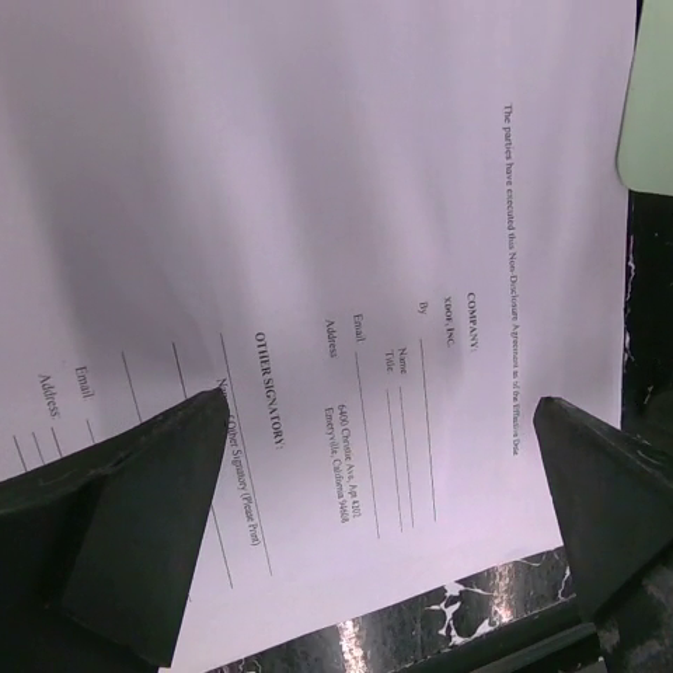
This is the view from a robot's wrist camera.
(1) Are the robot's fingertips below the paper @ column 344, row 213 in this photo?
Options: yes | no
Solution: yes
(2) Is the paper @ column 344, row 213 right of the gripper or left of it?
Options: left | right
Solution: left
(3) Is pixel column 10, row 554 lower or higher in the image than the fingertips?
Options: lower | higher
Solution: lower
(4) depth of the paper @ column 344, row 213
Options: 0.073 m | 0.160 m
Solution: 0.160 m
